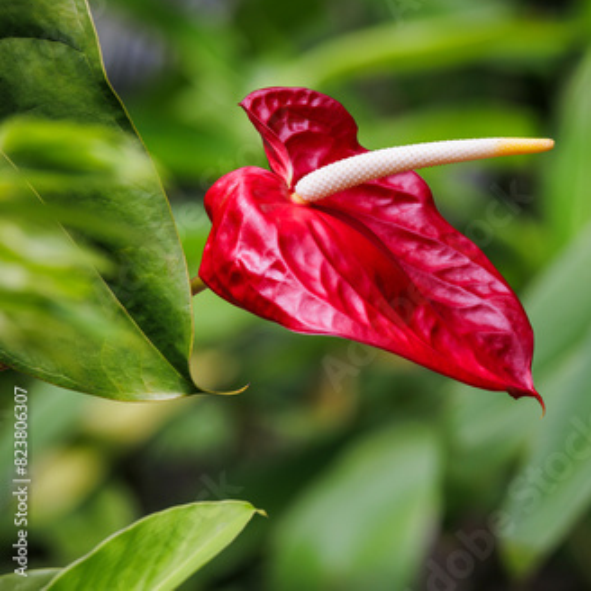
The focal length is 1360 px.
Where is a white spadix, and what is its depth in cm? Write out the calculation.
Position in the image: (408, 163)
Endpoints: (294, 186), (550, 139)
Span in the image = √((550 − 294)² + (186 − 139)²) = 260 px
Real span ≈ 6.7 cm
Depth = focal length × real span ÷ span in the image = 1360 × 6.7 ÷ 260 = 35.0 cm
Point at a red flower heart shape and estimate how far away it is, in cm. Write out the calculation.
Position in the image: (363, 247)
Endpoints: (244, 168), (543, 402)
Span in the image = √((543 − 244)² + (402 − 168)²) = 380 px
Real span ≈ 9.7 cm
Depth = focal length × real span ÷ span in the image = 1360 × 9.7 ÷ 380 = 34.7 cm
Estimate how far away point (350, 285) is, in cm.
33.9
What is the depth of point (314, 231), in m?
0.350
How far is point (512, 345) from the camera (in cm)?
34.1
